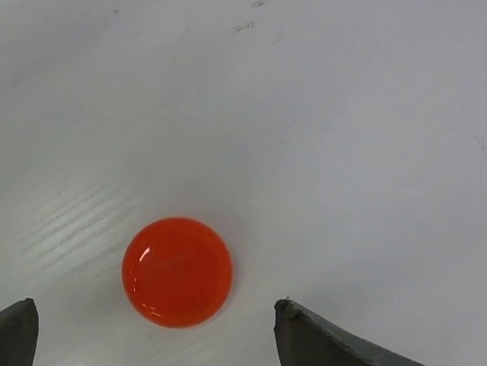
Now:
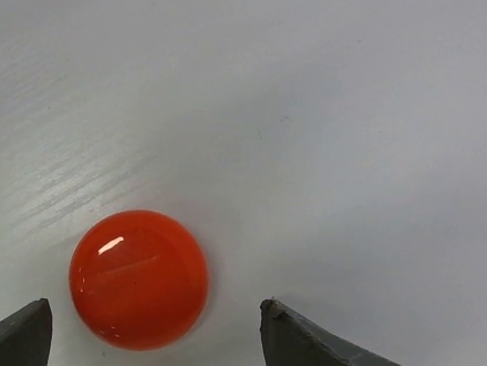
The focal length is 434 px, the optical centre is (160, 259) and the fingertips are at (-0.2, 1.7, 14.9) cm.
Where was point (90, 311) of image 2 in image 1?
[141, 298]
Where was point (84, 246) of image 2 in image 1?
[134, 247]
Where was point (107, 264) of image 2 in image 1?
[153, 260]
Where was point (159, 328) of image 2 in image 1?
[196, 309]
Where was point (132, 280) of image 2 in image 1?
[173, 271]
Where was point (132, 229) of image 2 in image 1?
[171, 231]
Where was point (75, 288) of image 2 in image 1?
[127, 281]
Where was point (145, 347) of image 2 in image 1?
[185, 325]
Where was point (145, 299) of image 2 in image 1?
[184, 286]
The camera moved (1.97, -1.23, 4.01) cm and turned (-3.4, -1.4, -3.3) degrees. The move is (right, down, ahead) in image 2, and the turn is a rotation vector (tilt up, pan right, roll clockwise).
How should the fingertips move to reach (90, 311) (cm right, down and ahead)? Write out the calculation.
Same point in image 1: (141, 298)
Lens distortion: small
With the camera's turn undone = (141, 298) rotated by (3.4, 1.4, 3.3) degrees = (150, 271)
Shift in x = 150 - 90 = 60 px
Pixels from centre = 150 - 160 = -10 px
Depth = (focal length × move right - pixels from centre × move ahead) / shift = (434 × 1.97 - (-10) × 4.01) / 60 = (854.98 - (-40.1)) / 60 = 895.08 / 60 = 14.9 cm
Right of the camera = (x - centre x) × depth / focal length = (90 - 160) × 14.9 / 434 = -2.4 cm
Down from the camera = (y - centre y) × depth / focal length = (311 - 259) × 14.9 / 434 = 1.8 cm
Offset = (right, down, depth) - fingertips = (-2.4, 1.8, 14.9) - (-0.2, 1.7, 14.9) = (-2.2, 0.1, 0.0) cm
Is that point where the fingertips would close? maybe
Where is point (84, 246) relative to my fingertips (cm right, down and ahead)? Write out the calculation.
Same point in image 1: (134, 247)
Lens distortion: small
With the camera's turn undone = (134, 247) rotated by (3.4, 1.4, 3.3) degrees = (146, 220)
Shift in x = 146 - 84 = 62 px
Pixels from centre = 146 - 160 = -14 px
Depth = (focal length × move right - pixels from centre × move ahead) / shift = (434 × 1.97 - (-14) × 4.01) / 62 = (854.98 - (-56.14)) / 62 = 911.12 / 62 = 14.7 cm
Right of the camera = (x - centre x) × depth / focal length = (84 - 160) × 14.7 / 434 = -2.6 cm
Down from the camera = (y - centre y) × depth / focal length = (246 - 259) × 14.7 / 434 = -0.4 cm
Offset = (right, down, depth) - fingertips = (-2.6, -0.4, 14.7) - (-0.2, 1.7, 14.9) = (-2.4, -2.1, -0.2) cm
Is that point where the fingertips would close? no
